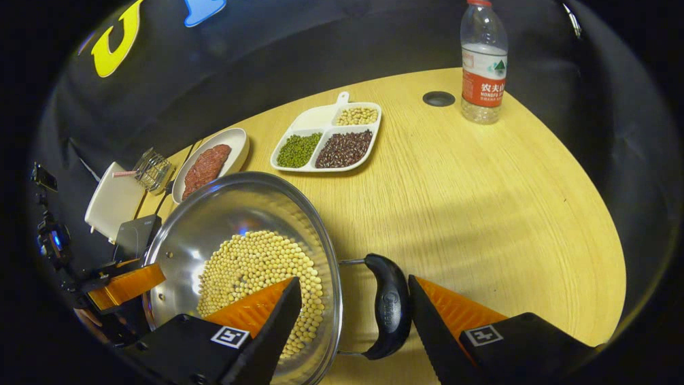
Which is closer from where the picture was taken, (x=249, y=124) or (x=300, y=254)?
(x=300, y=254)

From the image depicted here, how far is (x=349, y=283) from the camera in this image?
0.609 feet

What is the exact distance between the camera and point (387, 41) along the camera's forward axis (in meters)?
0.35

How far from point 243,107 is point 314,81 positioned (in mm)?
201

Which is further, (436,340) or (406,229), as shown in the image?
(406,229)

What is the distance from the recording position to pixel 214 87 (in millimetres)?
425

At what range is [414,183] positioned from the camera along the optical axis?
0.753 feet

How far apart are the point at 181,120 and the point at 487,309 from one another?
0.76m

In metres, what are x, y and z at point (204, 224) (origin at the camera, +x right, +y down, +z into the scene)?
(-0.183, 0.048, 0.246)

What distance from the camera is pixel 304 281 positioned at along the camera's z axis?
0.646 feet

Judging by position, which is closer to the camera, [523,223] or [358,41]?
[523,223]

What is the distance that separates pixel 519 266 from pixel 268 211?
0.862 ft

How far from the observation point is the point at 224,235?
25.6 cm

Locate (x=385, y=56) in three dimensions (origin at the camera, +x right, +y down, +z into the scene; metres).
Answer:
(0.090, -0.340, 0.385)

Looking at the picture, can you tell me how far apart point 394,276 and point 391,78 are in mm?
455

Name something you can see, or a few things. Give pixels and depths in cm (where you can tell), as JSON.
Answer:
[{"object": "pot", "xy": [223, 220], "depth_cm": 25.0}, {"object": "water bottle", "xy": [484, 61]}]

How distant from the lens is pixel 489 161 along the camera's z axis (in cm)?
21.3

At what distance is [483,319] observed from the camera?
7.4 cm
